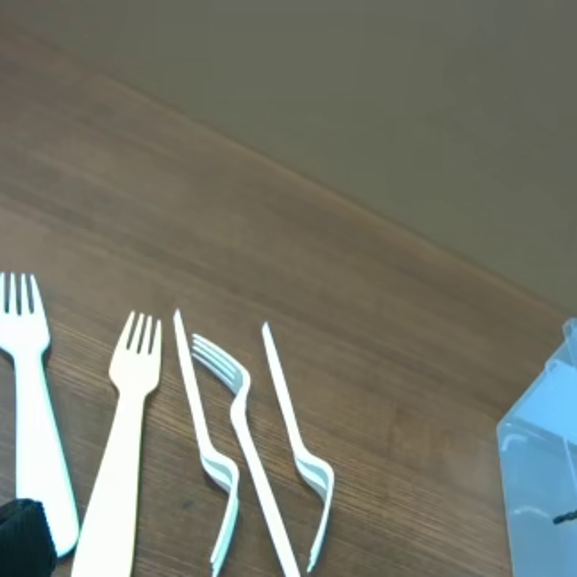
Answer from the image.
How far left or right, up or down, and forward or back must the fingertips move to reach the utensil at pixel (x=104, y=556) (centimeters)? No need to be exact.
Answer:
left: 9 / down: 12 / forward: 10
Estimate the straight-line distance from the gripper tips to the white plastic fork at pixel (x=218, y=465). Use centimeters. No need to be exact. Digits only.
Answer:
20
